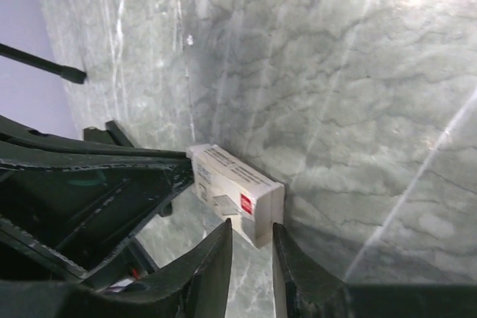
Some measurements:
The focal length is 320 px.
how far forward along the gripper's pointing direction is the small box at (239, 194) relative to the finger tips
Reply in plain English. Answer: Around 9 millimeters forward.
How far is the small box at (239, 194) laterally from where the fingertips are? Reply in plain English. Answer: Around 5 millimeters to the left.
